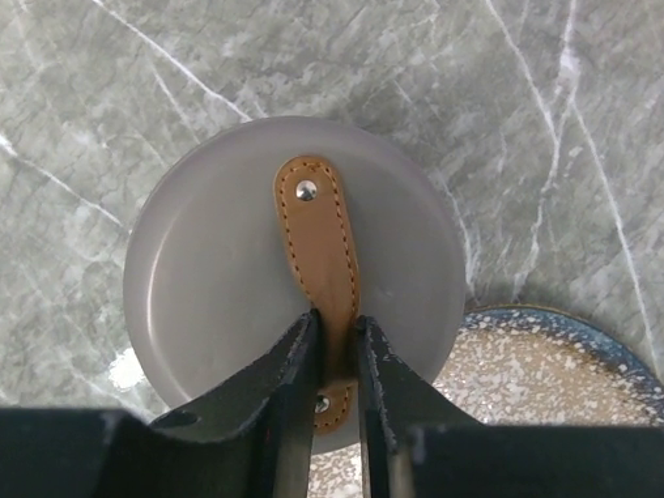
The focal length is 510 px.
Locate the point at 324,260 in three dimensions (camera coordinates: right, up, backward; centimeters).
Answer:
(-0.2, -0.3, -14.4)

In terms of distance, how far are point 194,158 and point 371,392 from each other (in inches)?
3.55

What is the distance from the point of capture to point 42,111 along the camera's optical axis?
0.311 m

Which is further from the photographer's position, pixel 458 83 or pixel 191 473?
pixel 458 83

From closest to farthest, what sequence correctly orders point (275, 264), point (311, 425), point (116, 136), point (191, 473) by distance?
point (191, 473) < point (311, 425) < point (275, 264) < point (116, 136)

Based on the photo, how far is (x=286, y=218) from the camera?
0.144 m

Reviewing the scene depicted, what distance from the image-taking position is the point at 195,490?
0.162ft

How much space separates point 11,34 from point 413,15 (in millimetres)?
236

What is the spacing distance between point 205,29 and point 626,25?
0.859ft

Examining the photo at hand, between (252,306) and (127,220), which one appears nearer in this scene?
(252,306)

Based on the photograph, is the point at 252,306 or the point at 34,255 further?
the point at 34,255

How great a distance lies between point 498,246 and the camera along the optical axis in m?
0.325

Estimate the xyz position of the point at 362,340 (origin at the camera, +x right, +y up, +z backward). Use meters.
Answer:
(0.007, -0.022, -0.122)

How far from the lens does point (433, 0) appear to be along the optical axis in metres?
0.312

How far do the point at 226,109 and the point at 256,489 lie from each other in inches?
11.03

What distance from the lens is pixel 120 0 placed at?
12.11 inches

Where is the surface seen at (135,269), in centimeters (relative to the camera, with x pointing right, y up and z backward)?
(-5.6, -0.6, -14.8)

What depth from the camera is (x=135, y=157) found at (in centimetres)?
31.5

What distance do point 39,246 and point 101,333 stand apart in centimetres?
6.4

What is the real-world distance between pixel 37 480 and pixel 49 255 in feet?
1.063

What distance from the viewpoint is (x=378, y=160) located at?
150mm

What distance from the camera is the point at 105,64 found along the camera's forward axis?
31.0 cm

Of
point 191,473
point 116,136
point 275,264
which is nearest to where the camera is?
point 191,473
